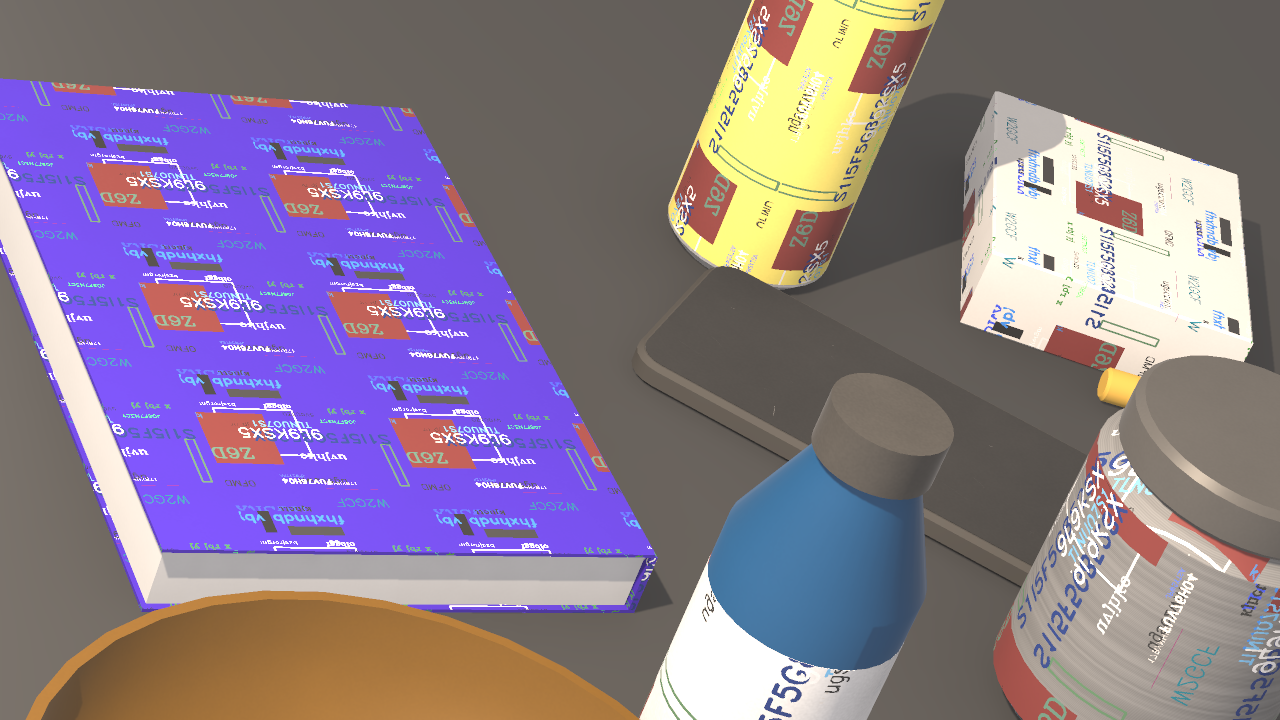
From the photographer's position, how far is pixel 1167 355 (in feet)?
3.89

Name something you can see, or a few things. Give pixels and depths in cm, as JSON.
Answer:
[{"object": "box", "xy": [1099, 244], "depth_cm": 119.8}, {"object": "phone", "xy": [787, 379], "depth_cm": 111.2}]

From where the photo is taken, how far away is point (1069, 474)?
112.1 cm

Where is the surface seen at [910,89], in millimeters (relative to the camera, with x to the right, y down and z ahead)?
(93, -93, 1302)

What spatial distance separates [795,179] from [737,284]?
0.04 metres

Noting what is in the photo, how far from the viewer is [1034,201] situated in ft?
3.96

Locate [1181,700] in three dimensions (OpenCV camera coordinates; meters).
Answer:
(0.142, 0.089, 0.993)

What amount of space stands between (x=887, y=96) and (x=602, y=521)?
0.636ft

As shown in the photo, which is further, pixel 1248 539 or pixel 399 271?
pixel 399 271

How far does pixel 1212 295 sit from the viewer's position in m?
1.20

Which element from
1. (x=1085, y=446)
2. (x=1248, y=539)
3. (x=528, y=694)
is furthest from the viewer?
(x=1085, y=446)

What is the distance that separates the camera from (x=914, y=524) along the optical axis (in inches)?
34.31

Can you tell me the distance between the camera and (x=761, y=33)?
3.687 feet

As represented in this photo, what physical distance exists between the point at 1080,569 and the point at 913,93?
1.110ft

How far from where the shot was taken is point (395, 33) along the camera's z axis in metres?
1.22

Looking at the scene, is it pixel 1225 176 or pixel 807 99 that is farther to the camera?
pixel 1225 176

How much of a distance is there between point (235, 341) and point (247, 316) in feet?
0.04

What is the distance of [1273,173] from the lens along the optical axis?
134.3 centimetres
